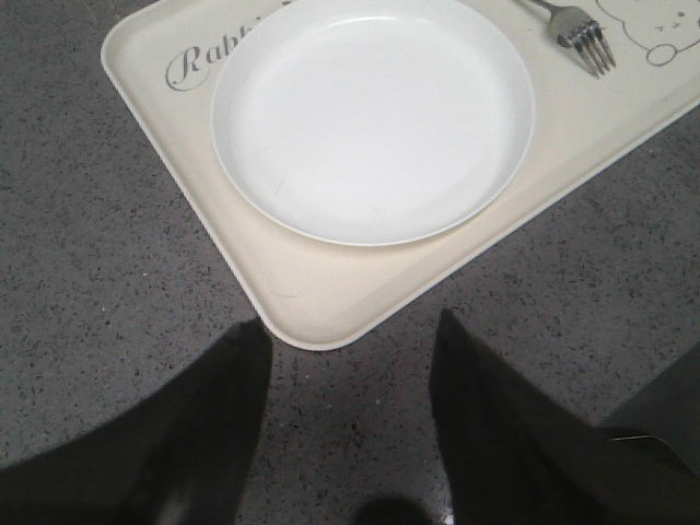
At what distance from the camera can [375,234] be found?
29.1cm

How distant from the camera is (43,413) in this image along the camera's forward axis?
265 millimetres

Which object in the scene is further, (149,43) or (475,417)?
(149,43)

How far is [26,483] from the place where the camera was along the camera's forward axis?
0.06 metres

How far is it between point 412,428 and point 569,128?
0.635 feet

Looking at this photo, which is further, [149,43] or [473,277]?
[149,43]

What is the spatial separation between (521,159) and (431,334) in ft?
0.35

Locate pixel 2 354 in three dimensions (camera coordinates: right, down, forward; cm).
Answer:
(-18.0, 6.0, 28.0)

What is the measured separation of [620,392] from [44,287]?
29.9cm

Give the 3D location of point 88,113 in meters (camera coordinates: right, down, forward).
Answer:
(-0.169, -0.080, 0.347)

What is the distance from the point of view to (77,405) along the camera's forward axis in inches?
10.48

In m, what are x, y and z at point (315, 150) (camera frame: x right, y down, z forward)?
(-0.021, -0.052, 0.319)

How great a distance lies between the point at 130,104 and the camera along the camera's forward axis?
1.094 feet

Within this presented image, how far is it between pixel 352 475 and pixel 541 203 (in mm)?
171

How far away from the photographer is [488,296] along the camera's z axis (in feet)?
0.90

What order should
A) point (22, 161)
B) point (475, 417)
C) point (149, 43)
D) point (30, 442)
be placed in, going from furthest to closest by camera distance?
point (149, 43) → point (22, 161) → point (30, 442) → point (475, 417)

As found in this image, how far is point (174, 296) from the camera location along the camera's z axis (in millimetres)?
288

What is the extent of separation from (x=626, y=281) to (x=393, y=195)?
128 mm

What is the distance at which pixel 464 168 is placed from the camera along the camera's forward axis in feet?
1.01

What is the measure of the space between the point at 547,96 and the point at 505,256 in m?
0.11

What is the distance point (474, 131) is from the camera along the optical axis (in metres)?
0.32

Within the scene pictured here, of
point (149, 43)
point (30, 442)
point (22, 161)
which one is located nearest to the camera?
point (30, 442)
